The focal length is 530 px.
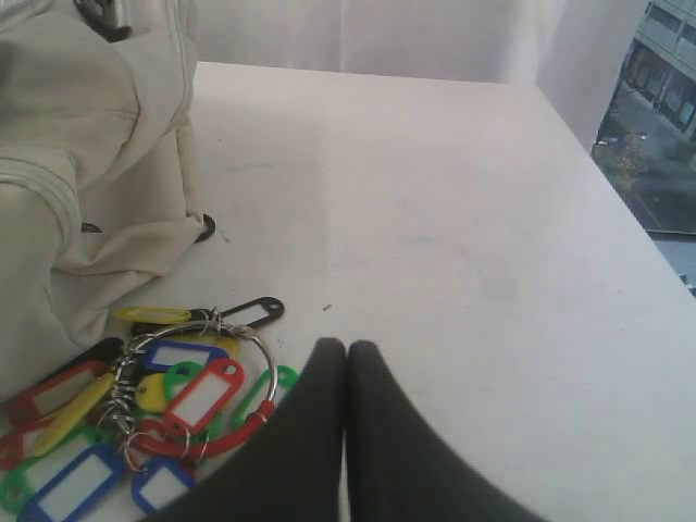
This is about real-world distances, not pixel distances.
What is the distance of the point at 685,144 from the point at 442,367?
2.10 m

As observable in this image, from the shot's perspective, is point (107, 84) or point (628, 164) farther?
point (628, 164)

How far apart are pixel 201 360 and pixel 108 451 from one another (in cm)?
6.5

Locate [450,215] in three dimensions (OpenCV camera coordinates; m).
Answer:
(0.088, -0.019, 0.453)

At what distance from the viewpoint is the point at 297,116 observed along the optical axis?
592mm

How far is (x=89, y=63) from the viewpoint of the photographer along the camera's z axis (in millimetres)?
255

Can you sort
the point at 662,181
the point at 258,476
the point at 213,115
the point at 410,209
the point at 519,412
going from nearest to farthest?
the point at 258,476, the point at 519,412, the point at 410,209, the point at 213,115, the point at 662,181

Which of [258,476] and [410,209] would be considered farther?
[410,209]

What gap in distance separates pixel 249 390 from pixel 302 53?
0.57 m

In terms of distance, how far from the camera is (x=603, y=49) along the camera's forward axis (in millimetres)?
738

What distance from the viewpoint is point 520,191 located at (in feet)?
1.61

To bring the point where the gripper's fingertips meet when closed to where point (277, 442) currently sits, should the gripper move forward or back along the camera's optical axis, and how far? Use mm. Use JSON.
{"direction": "back", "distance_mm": 44}

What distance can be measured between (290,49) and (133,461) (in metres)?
0.61

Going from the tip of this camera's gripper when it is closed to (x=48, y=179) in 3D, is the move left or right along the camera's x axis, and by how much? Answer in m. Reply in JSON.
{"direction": "left", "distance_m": 0.130}

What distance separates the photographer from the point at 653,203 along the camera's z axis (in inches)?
68.22

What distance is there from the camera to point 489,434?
0.29 metres

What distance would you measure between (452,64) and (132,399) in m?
0.64

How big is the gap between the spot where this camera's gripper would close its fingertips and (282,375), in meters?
0.20

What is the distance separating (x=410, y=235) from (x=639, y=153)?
187.6 cm

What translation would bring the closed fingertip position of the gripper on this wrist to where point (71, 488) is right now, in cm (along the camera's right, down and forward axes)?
(-12.7, 8.4, 13.0)

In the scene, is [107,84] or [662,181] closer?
[107,84]

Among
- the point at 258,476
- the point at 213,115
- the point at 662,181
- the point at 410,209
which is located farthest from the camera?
the point at 662,181

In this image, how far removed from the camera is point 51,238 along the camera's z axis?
23.9cm

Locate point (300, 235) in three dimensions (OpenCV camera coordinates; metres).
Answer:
(-0.036, -0.002, 0.420)

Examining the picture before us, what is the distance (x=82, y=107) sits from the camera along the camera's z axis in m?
0.26

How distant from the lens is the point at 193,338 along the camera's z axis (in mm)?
328

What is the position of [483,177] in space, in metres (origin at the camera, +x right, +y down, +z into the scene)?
(0.129, -0.057, 0.506)
